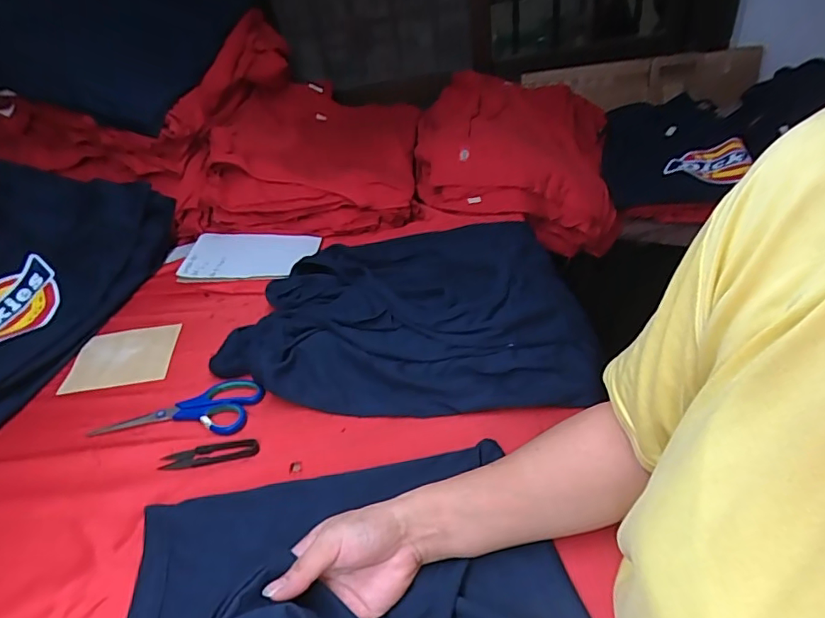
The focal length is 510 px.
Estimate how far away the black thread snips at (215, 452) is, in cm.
52.5
